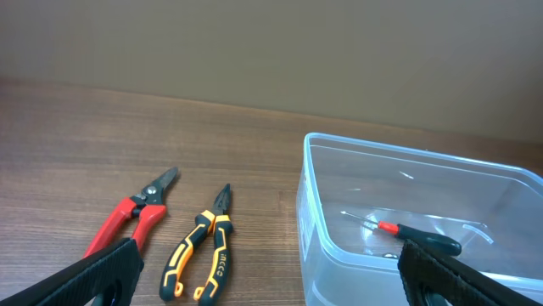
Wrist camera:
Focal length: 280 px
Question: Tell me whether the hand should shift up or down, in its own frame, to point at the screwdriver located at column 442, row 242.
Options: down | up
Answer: down

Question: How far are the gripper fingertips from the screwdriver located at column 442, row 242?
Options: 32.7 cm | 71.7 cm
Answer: 32.7 cm

